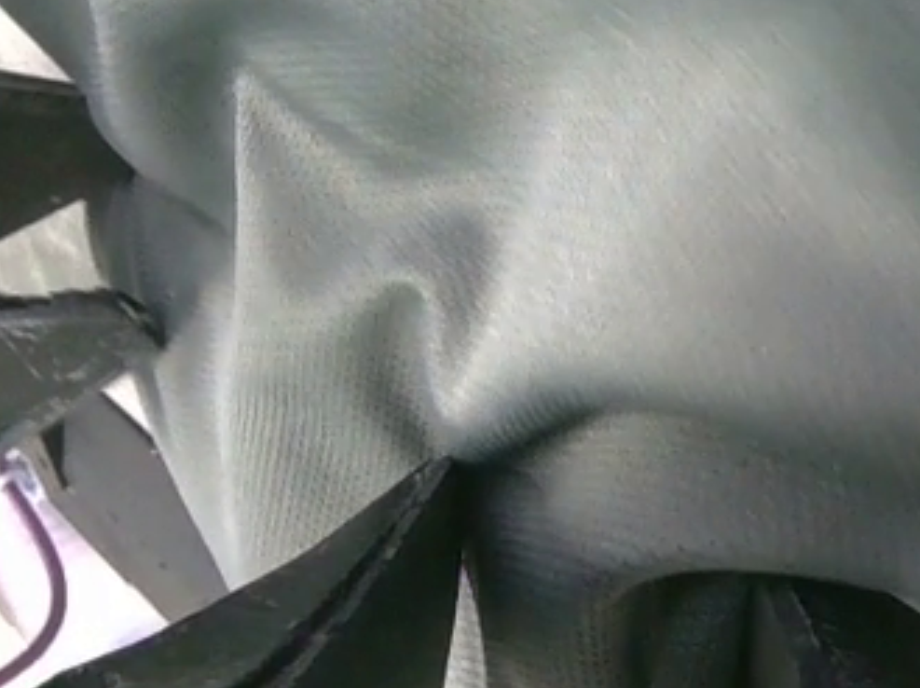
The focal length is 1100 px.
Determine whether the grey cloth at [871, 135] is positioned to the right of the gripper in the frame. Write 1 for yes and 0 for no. 1
